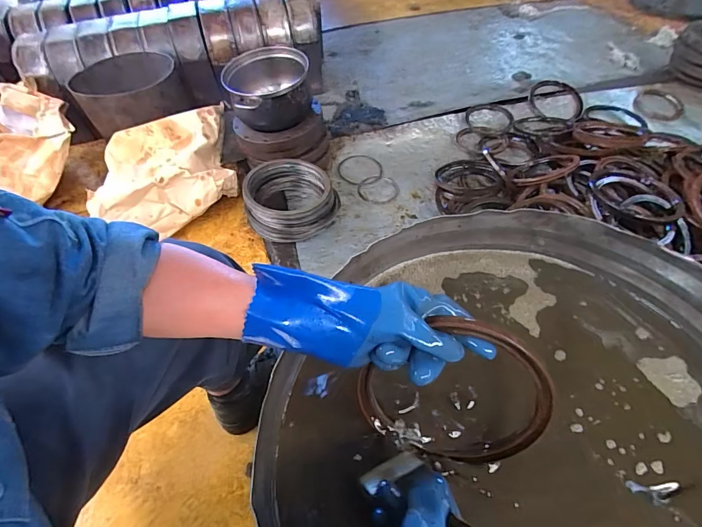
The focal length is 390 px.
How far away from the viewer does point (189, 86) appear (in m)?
1.216

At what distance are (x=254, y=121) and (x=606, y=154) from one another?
93.4cm

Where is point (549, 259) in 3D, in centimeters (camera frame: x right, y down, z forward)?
(30.2, -0.7, 58.6)

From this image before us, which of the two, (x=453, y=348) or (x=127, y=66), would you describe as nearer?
(x=453, y=348)

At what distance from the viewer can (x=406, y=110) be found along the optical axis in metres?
1.331

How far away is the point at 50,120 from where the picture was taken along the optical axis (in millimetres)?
1031

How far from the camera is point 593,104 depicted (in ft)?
4.430

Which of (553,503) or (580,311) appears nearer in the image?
(553,503)

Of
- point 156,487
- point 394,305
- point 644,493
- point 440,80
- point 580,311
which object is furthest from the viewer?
point 440,80

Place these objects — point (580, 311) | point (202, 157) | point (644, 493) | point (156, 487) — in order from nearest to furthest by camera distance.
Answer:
point (644, 493)
point (580, 311)
point (156, 487)
point (202, 157)

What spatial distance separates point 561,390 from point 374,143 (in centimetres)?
87.9

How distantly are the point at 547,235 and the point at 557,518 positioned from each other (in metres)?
0.351

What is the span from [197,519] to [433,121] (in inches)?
45.49

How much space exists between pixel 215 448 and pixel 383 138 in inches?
36.15

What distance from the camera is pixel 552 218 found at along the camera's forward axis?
0.528 m

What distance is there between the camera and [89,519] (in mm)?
659

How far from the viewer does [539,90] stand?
1366 mm

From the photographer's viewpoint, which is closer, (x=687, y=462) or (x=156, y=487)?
(x=687, y=462)

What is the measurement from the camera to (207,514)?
0.660 metres

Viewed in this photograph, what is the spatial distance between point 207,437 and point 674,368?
74.9 cm

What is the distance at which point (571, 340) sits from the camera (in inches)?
20.14

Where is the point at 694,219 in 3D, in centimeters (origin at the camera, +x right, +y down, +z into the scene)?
(77.6, -10.0, 87.2)

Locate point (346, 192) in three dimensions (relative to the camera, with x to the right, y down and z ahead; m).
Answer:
(-0.013, -0.195, 1.058)
